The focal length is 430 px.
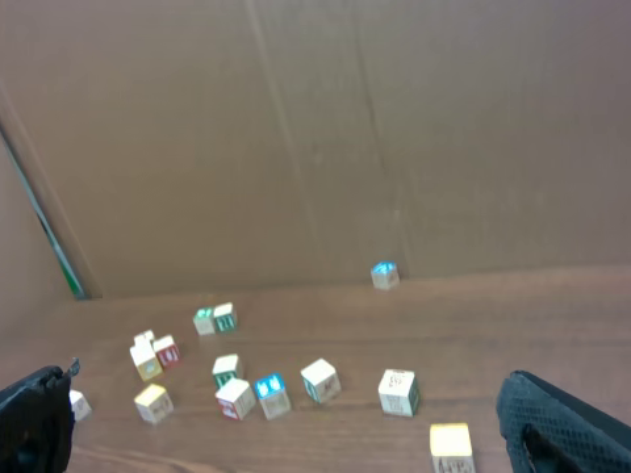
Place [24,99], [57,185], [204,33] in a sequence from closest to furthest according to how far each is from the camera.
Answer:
[204,33]
[24,99]
[57,185]

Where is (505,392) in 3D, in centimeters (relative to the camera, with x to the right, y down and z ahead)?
(4.2, 3.5, 9.6)

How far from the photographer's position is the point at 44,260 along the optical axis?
3.442 feet

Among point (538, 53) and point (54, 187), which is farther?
point (54, 187)

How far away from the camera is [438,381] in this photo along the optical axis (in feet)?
1.500

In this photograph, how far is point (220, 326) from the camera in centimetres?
67.7

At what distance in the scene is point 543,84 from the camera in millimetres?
519

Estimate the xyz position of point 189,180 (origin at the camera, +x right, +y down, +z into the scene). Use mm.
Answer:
(-234, -104, 783)

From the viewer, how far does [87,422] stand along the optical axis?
1.791 feet

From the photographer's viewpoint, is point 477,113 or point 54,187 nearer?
point 477,113

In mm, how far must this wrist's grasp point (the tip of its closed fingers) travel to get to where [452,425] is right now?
360

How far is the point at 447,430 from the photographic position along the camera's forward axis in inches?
14.20

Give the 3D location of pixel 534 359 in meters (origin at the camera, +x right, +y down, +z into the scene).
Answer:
(0.226, 0.127, 0.450)

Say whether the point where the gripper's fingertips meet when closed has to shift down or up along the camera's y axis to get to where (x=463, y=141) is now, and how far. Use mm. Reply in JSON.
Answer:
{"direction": "up", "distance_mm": 162}

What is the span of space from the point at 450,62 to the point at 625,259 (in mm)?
340

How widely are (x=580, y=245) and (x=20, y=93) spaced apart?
1.076 metres

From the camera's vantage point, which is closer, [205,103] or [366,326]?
[366,326]

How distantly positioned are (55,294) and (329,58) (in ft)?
3.043

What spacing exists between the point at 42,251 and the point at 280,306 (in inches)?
28.53

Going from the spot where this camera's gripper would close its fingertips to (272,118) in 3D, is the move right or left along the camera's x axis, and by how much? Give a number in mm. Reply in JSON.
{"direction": "left", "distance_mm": 63}

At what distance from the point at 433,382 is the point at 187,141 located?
0.560 meters

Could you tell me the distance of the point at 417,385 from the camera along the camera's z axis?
435 millimetres

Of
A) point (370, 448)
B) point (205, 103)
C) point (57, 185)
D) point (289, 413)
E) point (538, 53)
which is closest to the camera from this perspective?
point (370, 448)

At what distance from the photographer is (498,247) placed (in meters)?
0.617

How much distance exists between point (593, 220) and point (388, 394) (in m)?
0.363

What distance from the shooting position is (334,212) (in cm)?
69.1

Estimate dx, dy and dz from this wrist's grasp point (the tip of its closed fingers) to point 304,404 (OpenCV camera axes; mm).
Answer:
(-8, 153, 382)
